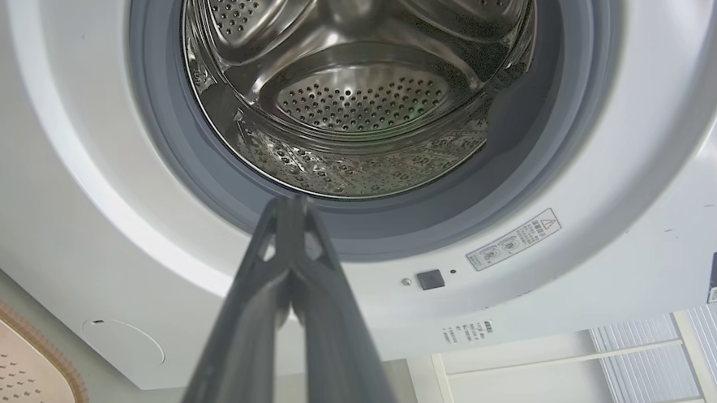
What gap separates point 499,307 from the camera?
1.326ft

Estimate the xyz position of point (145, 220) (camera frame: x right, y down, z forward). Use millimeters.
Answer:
(-213, 20, 374)

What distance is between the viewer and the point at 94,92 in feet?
0.979

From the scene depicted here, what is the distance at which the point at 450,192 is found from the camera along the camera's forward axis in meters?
0.393

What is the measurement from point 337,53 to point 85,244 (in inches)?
18.65

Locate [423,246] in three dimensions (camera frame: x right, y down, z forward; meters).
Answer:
(0.059, 0.042, 0.386)

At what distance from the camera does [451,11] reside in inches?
24.47

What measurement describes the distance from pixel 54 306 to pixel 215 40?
469mm

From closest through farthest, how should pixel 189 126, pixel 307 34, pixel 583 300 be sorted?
1. pixel 189 126
2. pixel 583 300
3. pixel 307 34

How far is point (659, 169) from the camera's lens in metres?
0.323

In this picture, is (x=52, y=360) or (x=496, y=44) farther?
(x=496, y=44)

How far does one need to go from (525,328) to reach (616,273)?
0.097m

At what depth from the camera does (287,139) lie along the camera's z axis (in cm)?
71.0

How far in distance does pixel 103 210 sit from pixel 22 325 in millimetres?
126

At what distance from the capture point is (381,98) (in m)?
0.708

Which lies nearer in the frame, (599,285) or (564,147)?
(564,147)

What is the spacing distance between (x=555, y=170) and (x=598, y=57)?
90mm

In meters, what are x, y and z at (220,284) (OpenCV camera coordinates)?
(-0.147, 0.089, 0.413)

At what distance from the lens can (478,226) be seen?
37.1 cm

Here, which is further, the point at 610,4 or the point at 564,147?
the point at 564,147

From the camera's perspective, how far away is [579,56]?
0.281m

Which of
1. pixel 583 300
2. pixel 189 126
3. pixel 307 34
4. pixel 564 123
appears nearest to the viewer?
pixel 564 123

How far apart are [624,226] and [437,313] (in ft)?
0.584
